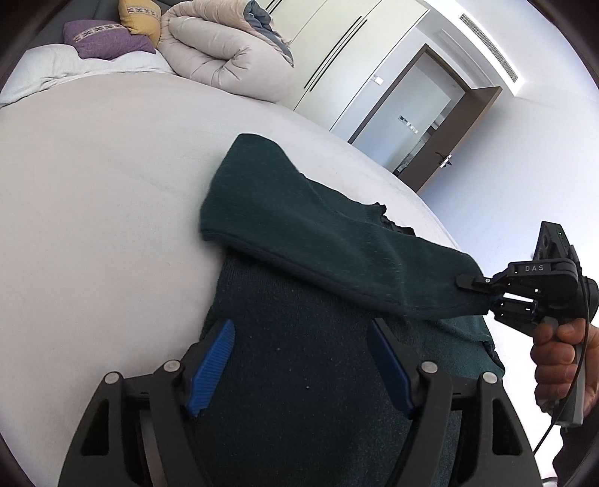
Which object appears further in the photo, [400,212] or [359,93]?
[359,93]

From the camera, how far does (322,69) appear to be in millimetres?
1754

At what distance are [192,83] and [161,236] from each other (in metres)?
0.82

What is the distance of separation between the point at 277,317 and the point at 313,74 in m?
2.57

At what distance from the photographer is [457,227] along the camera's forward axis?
1757 mm

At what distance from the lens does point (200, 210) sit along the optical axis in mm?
157

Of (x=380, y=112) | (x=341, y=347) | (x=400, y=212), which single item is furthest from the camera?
(x=380, y=112)

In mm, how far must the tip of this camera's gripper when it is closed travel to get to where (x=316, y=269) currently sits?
45

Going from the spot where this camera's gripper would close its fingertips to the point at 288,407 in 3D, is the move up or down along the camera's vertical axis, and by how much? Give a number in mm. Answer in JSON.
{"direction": "down", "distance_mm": 37}

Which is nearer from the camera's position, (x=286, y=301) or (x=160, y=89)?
(x=286, y=301)

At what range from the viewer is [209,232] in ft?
0.48

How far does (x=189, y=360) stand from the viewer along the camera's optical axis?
0.07 metres

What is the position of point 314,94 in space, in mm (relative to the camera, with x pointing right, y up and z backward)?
(149, 1723, -1961)

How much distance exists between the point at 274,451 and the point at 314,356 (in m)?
0.06

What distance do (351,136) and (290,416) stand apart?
3236mm

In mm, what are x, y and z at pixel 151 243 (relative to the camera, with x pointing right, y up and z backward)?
(-92, 10, -121)

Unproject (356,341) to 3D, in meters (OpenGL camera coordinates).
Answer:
(0.039, -0.056, -0.147)

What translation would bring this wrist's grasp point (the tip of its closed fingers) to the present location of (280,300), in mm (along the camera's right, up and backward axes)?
(-12, 9, -11)

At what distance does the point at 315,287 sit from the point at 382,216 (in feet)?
0.92

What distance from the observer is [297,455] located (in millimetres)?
78

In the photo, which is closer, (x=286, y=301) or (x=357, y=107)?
(x=286, y=301)

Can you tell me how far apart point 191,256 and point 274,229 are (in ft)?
0.21

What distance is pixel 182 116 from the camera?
302mm

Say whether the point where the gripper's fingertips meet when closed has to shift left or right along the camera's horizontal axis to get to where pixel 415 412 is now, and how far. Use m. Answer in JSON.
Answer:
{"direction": "right", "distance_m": 0.038}

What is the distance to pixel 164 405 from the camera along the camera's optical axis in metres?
0.05

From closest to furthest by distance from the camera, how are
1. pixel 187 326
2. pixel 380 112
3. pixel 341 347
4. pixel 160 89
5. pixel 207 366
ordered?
1. pixel 207 366
2. pixel 187 326
3. pixel 341 347
4. pixel 160 89
5. pixel 380 112

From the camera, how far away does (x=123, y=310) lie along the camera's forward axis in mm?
86
